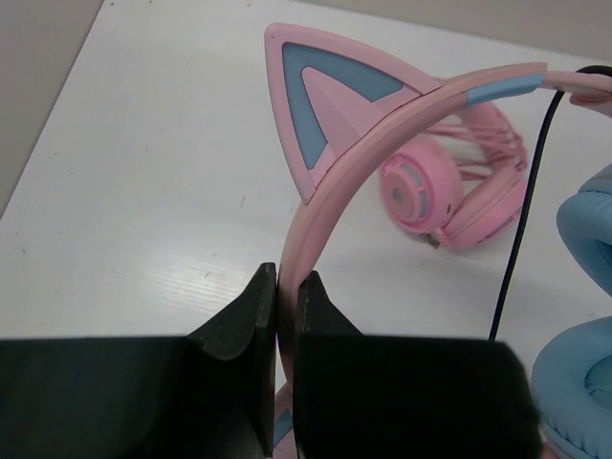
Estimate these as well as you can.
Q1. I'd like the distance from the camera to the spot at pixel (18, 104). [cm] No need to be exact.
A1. Approximately 48 cm.

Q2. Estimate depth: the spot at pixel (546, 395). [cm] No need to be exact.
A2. Approximately 16 cm.

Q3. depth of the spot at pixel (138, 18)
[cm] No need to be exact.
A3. Approximately 56 cm.

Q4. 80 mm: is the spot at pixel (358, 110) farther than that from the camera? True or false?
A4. True.

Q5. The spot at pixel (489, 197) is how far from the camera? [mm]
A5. Approximately 373 mm.

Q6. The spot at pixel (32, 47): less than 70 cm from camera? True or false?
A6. True.

